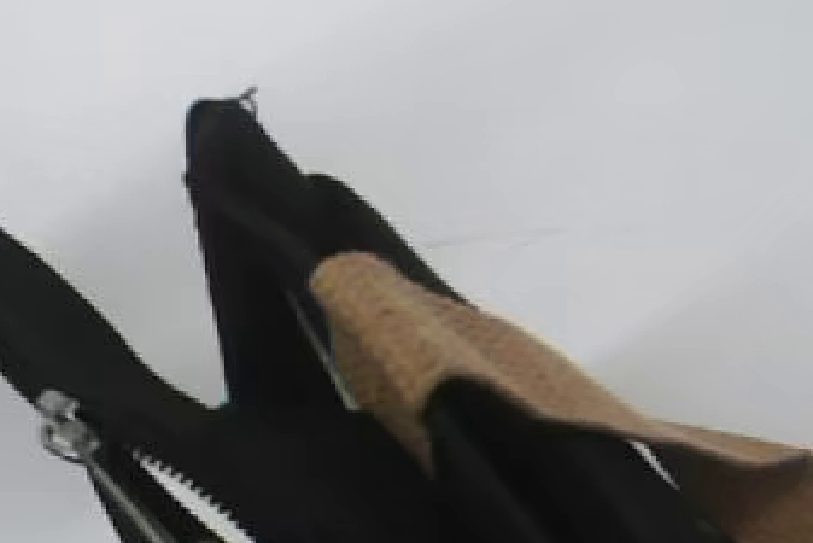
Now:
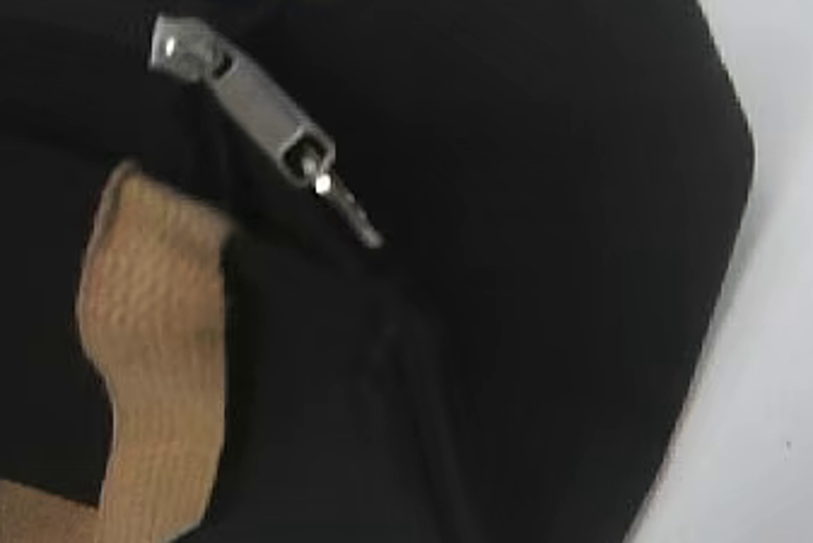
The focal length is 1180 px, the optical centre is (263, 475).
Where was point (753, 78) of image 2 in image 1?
out of view
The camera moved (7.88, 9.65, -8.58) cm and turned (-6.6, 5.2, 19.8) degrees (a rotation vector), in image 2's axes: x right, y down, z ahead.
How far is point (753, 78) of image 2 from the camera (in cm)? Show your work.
Match in image 1: out of view, so can't triangulate
Depth by eye ≈ 34.3 cm
